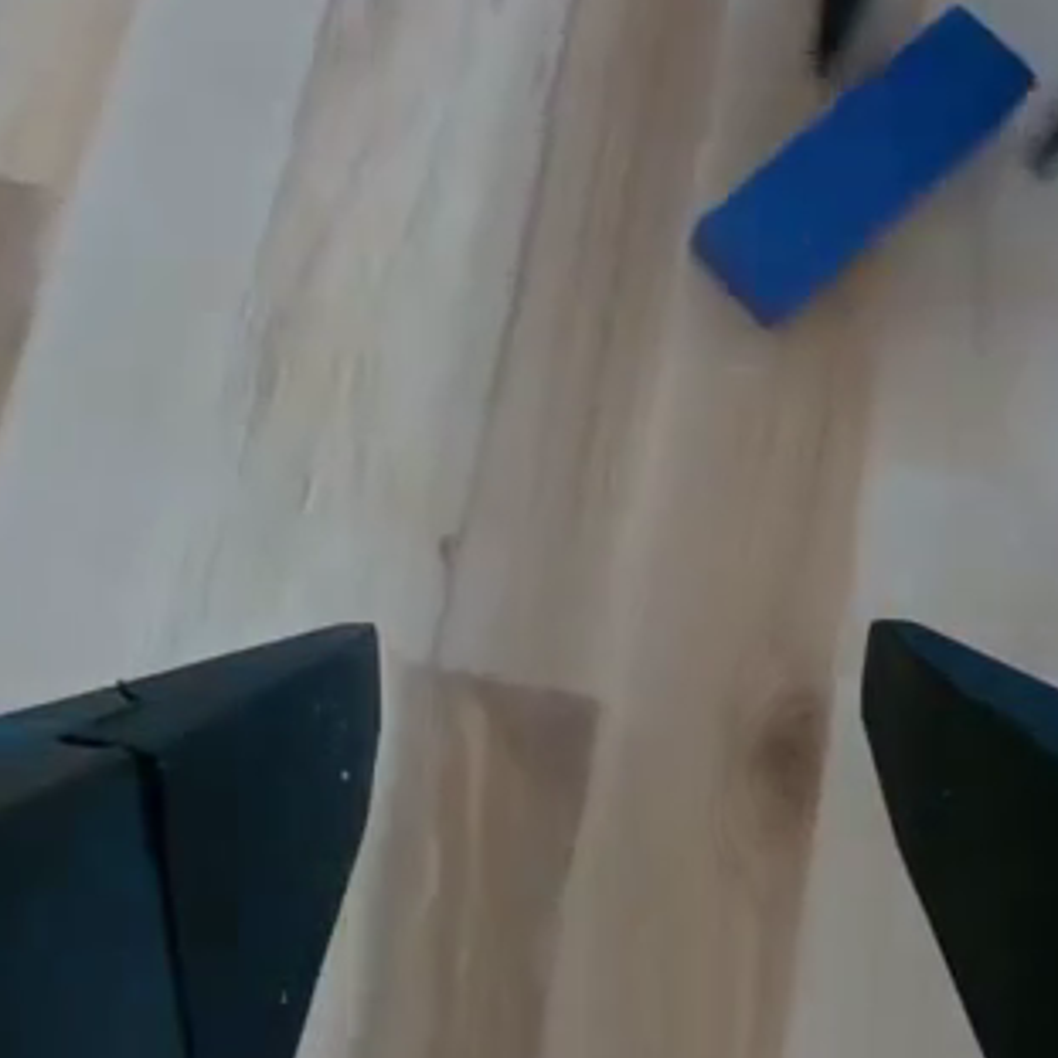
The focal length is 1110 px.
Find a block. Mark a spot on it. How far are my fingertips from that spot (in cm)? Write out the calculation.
Where the fingertips would meet: at (623, 676), depth: about 11.0 cm
Block: at (777, 239), depth: about 22.0 cm
Ahead = object depth - fingertip depth = 22.0 - 11.0 = 11.0 cm
Right of the fingertips: about 4.1 cm
Down from the fingertips: about -6.8 cm
Total distance = sqrt(ahead^2 + right^2 + down^2) = sqrt(11.0^2 + 4.1^2 + (-6.8)^2) = 13.6 cm
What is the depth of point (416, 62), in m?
0.24
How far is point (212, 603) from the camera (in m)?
0.22
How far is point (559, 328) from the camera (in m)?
0.23
